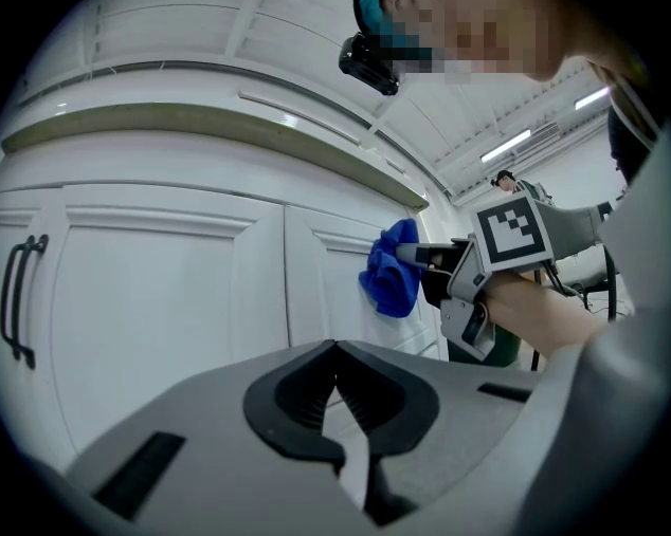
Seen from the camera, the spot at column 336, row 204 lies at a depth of 227mm.
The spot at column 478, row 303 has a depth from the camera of 123mm.
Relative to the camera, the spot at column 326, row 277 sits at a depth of 185mm.
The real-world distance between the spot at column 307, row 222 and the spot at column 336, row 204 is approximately 66mm.
